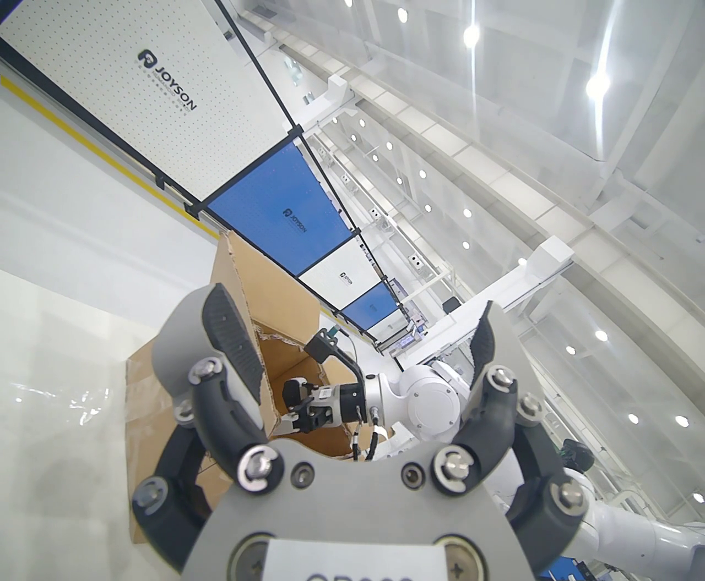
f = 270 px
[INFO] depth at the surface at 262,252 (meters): 3.0
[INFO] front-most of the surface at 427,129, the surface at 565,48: surface at 565,48
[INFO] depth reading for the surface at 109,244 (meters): 1.2
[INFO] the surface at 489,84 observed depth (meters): 5.6
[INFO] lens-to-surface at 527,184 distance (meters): 6.2
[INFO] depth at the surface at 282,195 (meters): 2.5
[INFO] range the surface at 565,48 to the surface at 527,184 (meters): 2.8
